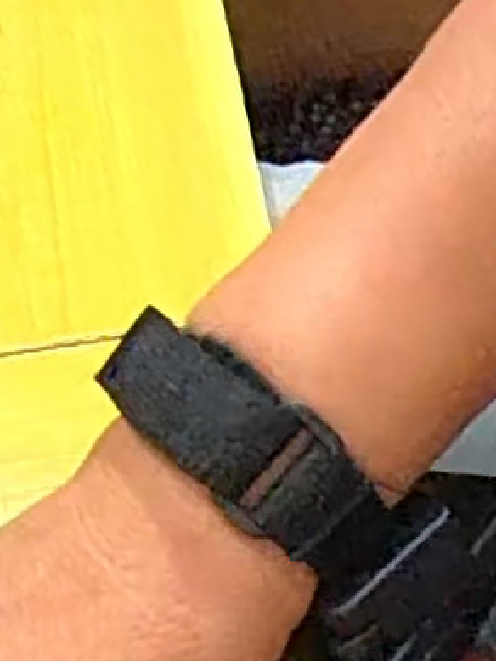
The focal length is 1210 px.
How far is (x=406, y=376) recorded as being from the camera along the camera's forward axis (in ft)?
0.776

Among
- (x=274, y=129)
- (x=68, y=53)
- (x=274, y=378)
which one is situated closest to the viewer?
(x=274, y=378)

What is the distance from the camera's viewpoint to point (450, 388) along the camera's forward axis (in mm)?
242

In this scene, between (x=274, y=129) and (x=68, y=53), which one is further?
(x=274, y=129)

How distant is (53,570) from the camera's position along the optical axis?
0.777ft

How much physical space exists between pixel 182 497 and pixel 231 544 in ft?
0.043

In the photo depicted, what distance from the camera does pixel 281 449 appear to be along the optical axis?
229 millimetres

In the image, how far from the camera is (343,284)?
24.1 centimetres

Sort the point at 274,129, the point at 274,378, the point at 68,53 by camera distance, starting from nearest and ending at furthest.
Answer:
the point at 274,378
the point at 68,53
the point at 274,129

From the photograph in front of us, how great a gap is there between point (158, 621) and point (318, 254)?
8.1 cm

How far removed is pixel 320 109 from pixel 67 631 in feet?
2.647

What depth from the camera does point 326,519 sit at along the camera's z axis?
0.759 ft

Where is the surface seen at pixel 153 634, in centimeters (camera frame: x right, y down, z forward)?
(-1.8, 5.8, 22.5)

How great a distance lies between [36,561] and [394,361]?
0.082m

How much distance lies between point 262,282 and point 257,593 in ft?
0.210

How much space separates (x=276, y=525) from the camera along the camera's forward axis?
23.0cm

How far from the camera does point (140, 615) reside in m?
0.226

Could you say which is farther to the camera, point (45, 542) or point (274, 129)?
point (274, 129)

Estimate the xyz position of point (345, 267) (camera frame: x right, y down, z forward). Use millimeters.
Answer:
(19, -12, 244)

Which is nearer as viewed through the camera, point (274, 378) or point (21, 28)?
point (274, 378)

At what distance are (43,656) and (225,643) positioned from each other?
0.114 ft

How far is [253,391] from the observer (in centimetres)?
23.2

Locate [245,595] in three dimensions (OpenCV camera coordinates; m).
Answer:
(-0.001, 0.051, 0.229)
